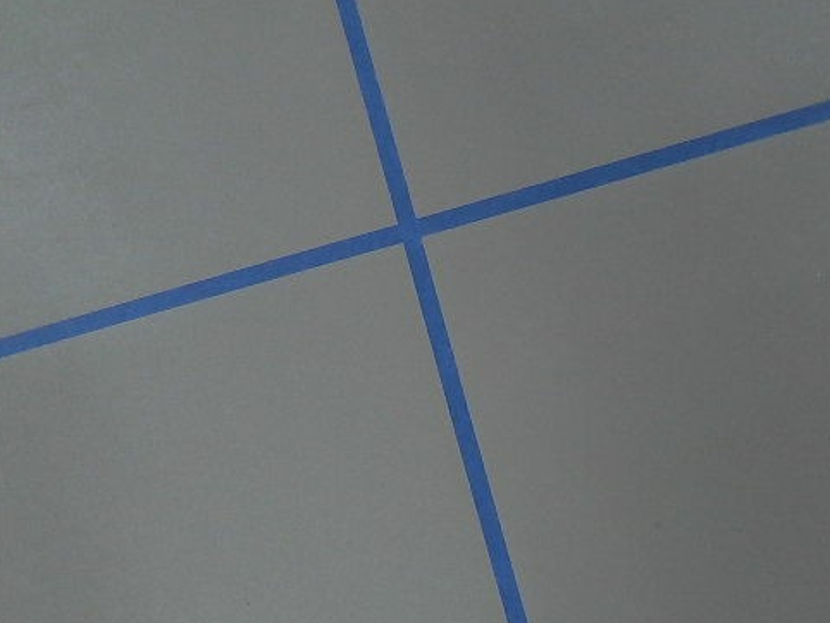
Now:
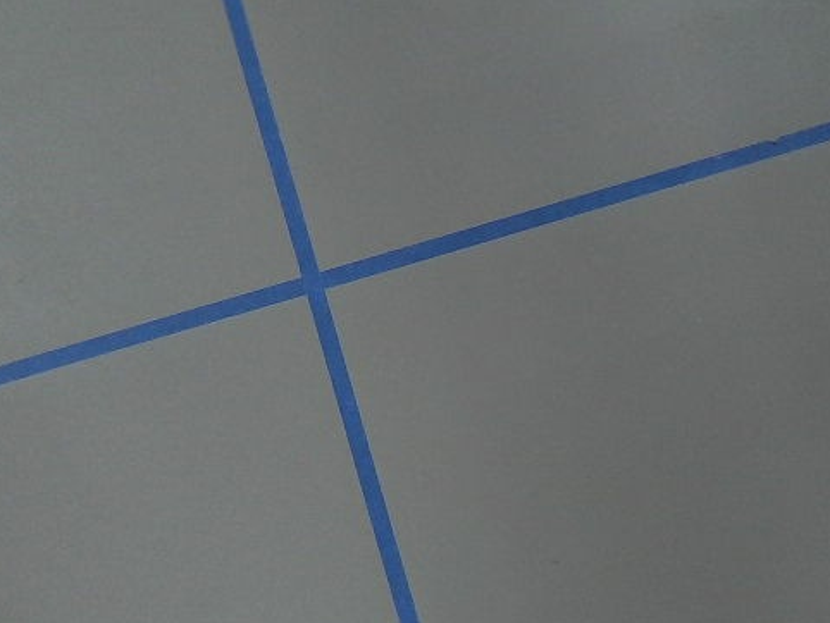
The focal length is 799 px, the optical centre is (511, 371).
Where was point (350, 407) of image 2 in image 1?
[447, 359]
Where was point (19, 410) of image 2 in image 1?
[115, 357]
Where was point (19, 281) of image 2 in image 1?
[114, 225]
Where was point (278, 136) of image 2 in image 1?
[375, 76]
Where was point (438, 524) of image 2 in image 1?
[536, 482]
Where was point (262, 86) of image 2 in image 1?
[359, 23]
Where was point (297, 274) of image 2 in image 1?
[393, 221]
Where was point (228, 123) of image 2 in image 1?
[323, 62]
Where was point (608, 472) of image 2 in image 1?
[716, 433]
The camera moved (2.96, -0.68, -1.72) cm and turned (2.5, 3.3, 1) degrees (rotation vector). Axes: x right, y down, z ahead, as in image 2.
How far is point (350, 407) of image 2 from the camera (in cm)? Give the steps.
Same point in image 1: (447, 359)
Lens distortion: small
With the camera's turn undone = (447, 359) rotated by (-2.5, -3.3, -1) degrees = (400, 395)
Shift in x = 400 - 350 = 50 px
Pixels from centre = 400 - 511 = -111 px
Depth = (focal length * move right - pixels from centre * move ahead) / shift = (799 * 2.96 - (-111) * (-1.72)) / 50 = (2365.04 - 190.92) / 50 = 2174.12 / 50 = 43.5 cm
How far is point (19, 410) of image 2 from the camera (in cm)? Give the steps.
Same point in image 1: (115, 357)
Lens distortion: small
With the camera's turn undone = (115, 357) rotated by (-2.5, -3.3, -1) degrees = (56, 400)
Shift in x = 56 - 19 = 37 px
Pixels from centre = 56 - 511 = -455 px
Depth = (focal length * move right - pixels from centre * move ahead) / shift = (799 * 2.96 - (-455) * (-1.72)) / 37 = (2365.04 - 782.6) / 37 = 1582.44 / 37 = 42.8 cm
